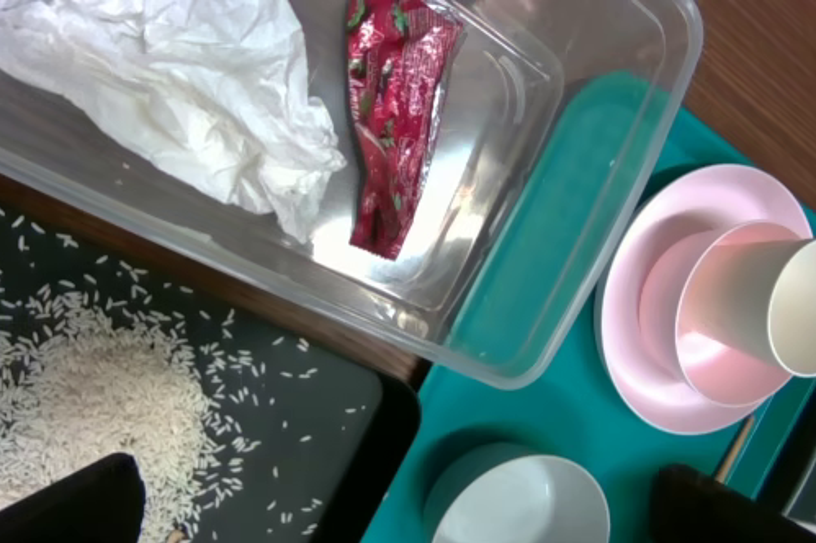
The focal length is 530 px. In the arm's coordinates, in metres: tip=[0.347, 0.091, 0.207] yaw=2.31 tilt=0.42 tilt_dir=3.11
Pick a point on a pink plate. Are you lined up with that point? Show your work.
Pink plate: pixel (730, 195)
Where the gripper would land: (287, 302)
Error right in the image ≈ 0.297 m
Error up in the image ≈ 0.060 m
Image right, in the arm's axes = (cos(yaw), sin(yaw)) = (cos(2.31), sin(2.31)) = (-0.674, 0.739)
Image up, in the arm's axes = (-sin(yaw), cos(yaw)) = (-0.739, -0.674)
Move = error right × image right + error up × image up = 0.297 × (-0.674, 0.739) + 0.060 × (-0.739, -0.674) = (-0.245, 0.179) m
New position = tip + move = (0.347, 0.091) + (-0.245, 0.179) = (0.102, 0.270) m
Distance to move = √((-0.245)² + 0.179²) = 0.303 m
Lined up (within 0.02 m)? 0.303 ≥ 0.02, so no
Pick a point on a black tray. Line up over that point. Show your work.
Black tray: pixel (344, 466)
Where the gripper would land: (287, 302)
Error right in the image ≈ 0.033 m
Error up in the image ≈ -0.107 m
Image right, in the arm's axes = (cos(yaw), sin(yaw)) = (cos(2.31), sin(2.31)) = (-0.674, 0.739)
Image up, in the arm's axes = (-sin(yaw), cos(yaw)) = (-0.739, -0.674)
Move = error right × image right + error up × image up = 0.033 × (-0.674, 0.739) + (-0.107) × (-0.739, -0.674) = (0.057, 0.097) m
New position = tip + move = (0.347, 0.091) + (0.057, 0.097) = (0.404, 0.188) m
Distance to move = √(0.057² + 0.097²) = 0.113 m
Lined up before the move (within 0.02 m)? 0.113 ≥ 0.02, so no
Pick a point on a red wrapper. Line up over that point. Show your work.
Red wrapper: pixel (403, 38)
Where the gripper would land: (287, 302)
Error right in the image ≈ 0.056 m
Error up in the image ≈ 0.131 m
Image right, in the arm's axes = (cos(yaw), sin(yaw)) = (cos(2.31), sin(2.31)) = (-0.674, 0.739)
Image up, in the arm's axes = (-sin(yaw), cos(yaw)) = (-0.739, -0.674)
Move = error right × image right + error up × image up = 0.056 × (-0.674, 0.739) + 0.131 × (-0.739, -0.674) = (-0.135, -0.047) m
New position = tip + move = (0.347, 0.091) + (-0.135, -0.047) = (0.212, 0.044) m
Distance to move = √((-0.135)² + (-0.047)²) = 0.143 m
Lined up before the move (within 0.02 m)? 0.143 ≥ 0.02, so no
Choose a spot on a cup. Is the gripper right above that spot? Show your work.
Cup: pixel (515, 514)
Where the gripper would land: (287, 302)
Error right in the image ≈ 0.152 m
Error up in the image ≈ -0.157 m
Image right, in the arm's axes = (cos(yaw), sin(yaw)) = (cos(2.31), sin(2.31)) = (-0.674, 0.739)
Image up, in the arm's axes = (-sin(yaw), cos(yaw)) = (-0.739, -0.674)
Move = error right × image right + error up × image up = 0.152 × (-0.674, 0.739) + (-0.157) × (-0.739, -0.674) = (0.014, 0.218) m
New position = tip + move = (0.347, 0.091) + (0.014, 0.218) = (0.361, 0.309) m
Distance to move = √(0.014² + 0.218²) = 0.218 m
Lined up (within 0.02 m)? 0.218 ≥ 0.02, so no
